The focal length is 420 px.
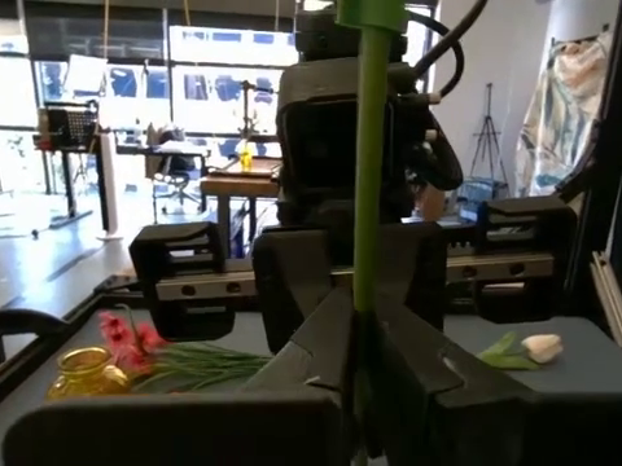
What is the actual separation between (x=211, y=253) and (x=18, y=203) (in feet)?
16.60

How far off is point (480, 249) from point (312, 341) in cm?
12.6

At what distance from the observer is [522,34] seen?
4.05 m

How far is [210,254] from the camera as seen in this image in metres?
0.19

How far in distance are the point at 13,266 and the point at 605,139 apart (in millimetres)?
3640

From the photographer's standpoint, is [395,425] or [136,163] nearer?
[395,425]

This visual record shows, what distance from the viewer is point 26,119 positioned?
412.3 cm

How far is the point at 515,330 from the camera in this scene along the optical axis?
0.59 meters

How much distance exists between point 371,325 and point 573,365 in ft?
1.77

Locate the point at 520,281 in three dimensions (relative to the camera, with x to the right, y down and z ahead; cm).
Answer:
(9.0, 2.1, 17.8)

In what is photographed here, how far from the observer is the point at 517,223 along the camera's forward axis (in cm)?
16.9

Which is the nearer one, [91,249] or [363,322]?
[363,322]

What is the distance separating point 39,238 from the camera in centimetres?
372.5

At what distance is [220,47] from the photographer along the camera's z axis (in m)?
4.21

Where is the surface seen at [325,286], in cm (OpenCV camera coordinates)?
(0.6, 2.0, 15.6)

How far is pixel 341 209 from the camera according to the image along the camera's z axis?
7.06 inches

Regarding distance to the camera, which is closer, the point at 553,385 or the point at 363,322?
the point at 363,322

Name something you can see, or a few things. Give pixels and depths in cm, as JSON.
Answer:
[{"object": "yellow vase", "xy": [87, 377], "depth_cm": 29.0}]
